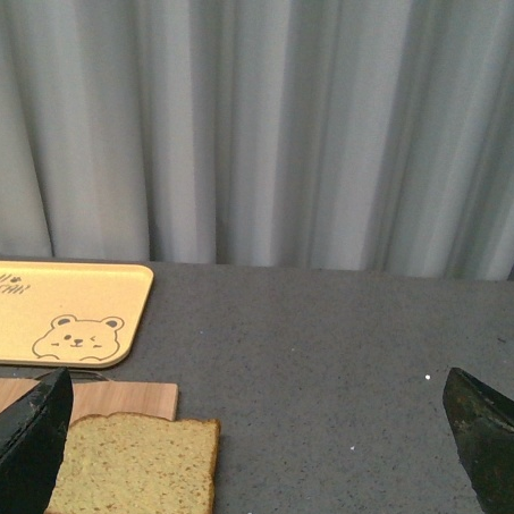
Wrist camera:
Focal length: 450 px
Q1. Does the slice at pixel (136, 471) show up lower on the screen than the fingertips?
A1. Yes.

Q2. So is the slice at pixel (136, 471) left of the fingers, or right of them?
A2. Should be left.

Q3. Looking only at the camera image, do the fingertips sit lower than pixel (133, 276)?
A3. Yes.

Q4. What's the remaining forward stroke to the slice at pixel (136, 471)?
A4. Something like 16.3 cm.

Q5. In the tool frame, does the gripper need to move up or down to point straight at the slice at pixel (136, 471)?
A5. It's down.

